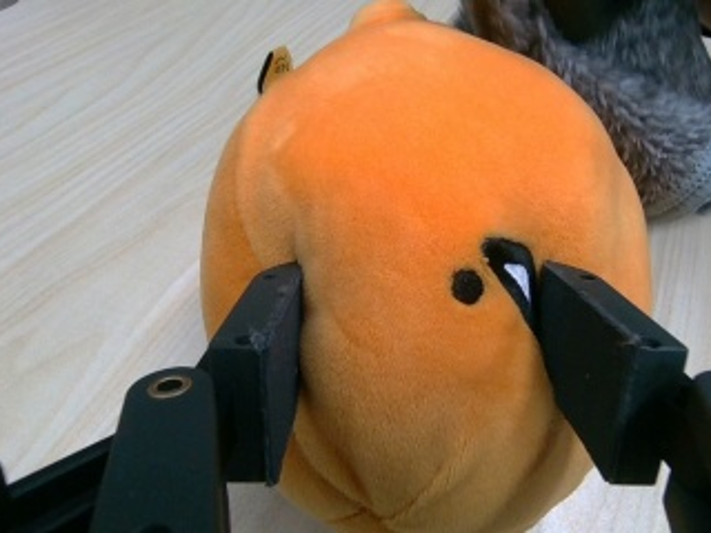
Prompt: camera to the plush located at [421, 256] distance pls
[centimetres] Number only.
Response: 8.0

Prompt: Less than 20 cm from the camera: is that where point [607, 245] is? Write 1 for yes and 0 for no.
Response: 1

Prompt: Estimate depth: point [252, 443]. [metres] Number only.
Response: 0.068

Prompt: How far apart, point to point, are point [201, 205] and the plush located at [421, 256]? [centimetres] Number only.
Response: 16.4

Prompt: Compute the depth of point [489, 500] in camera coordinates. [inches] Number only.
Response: 3.0

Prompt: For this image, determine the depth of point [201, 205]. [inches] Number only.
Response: 8.7

